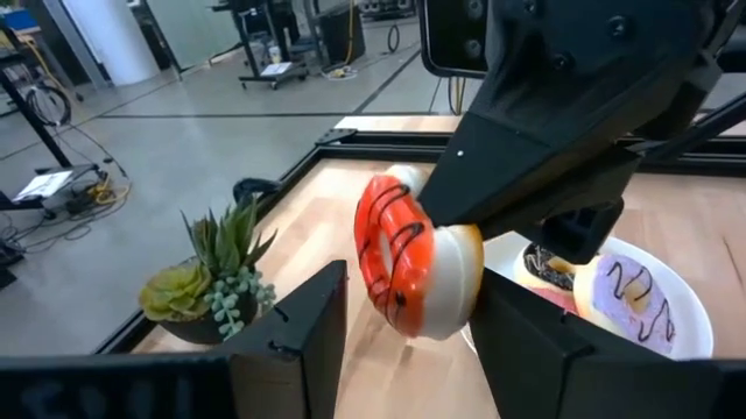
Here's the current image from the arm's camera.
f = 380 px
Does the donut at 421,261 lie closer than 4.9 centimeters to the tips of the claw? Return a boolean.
True

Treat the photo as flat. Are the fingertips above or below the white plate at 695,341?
Above

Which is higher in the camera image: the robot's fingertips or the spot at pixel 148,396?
The robot's fingertips

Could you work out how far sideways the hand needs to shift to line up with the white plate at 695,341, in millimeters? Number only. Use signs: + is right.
227

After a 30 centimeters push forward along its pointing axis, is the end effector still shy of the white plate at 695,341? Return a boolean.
False

